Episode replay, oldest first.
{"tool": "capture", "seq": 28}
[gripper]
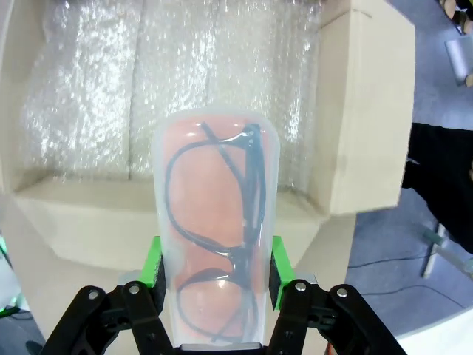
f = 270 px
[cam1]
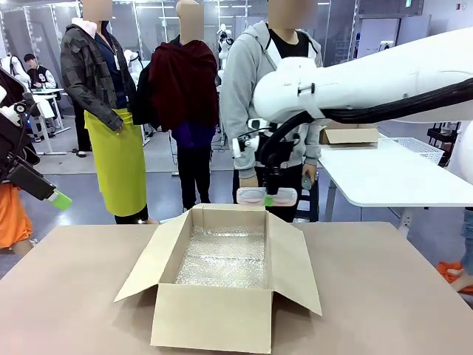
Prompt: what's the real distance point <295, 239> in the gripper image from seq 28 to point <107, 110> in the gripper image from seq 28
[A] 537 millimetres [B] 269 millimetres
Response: [B] 269 millimetres

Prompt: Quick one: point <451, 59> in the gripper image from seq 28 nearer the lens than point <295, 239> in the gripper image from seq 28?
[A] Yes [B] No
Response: [B] No

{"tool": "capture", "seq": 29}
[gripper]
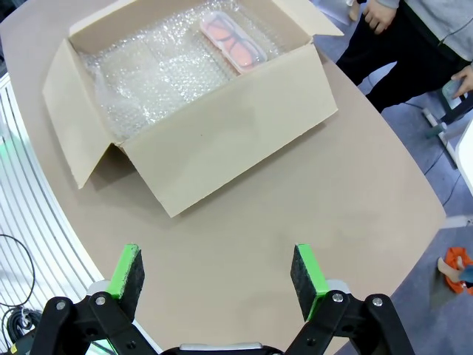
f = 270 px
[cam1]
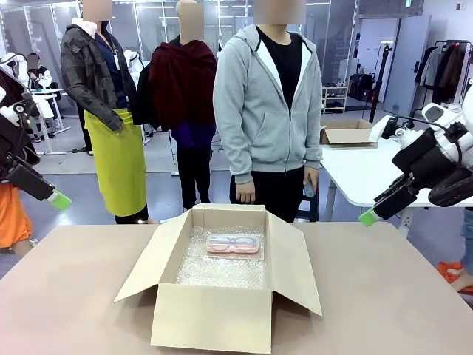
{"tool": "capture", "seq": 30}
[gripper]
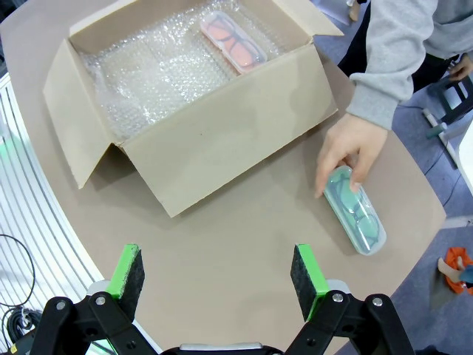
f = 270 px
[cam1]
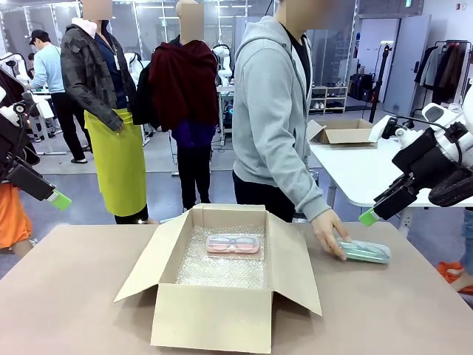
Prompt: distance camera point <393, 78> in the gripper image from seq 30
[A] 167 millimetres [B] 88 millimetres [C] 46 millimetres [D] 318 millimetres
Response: [D] 318 millimetres

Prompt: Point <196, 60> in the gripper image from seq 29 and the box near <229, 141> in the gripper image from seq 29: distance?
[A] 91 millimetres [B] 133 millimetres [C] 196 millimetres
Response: [C] 196 millimetres

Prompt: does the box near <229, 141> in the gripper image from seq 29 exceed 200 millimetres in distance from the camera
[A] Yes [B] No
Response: [A] Yes

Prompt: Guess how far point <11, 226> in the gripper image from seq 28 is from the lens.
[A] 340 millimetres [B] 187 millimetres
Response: [A] 340 millimetres

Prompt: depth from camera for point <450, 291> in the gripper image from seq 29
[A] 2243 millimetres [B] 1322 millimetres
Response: [B] 1322 millimetres

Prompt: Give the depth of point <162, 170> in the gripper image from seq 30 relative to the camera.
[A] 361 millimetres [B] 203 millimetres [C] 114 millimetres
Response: [A] 361 millimetres

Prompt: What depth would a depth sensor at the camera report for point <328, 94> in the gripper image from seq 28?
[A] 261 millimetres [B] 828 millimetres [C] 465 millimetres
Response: [A] 261 millimetres

